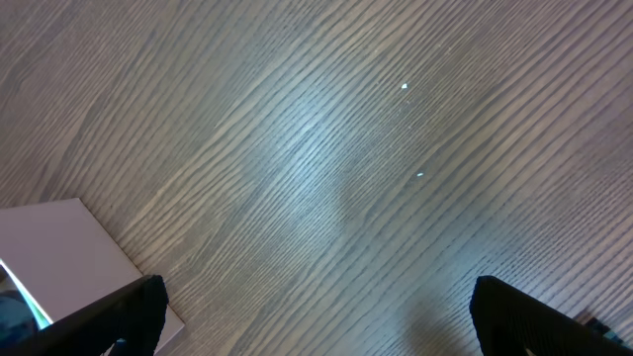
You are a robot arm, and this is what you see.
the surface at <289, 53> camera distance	31 centimeters
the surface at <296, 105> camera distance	31 centimeters
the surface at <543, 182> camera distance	28 centimeters
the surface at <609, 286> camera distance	28 centimeters
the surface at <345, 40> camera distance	30 centimeters
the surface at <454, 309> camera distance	30 centimeters
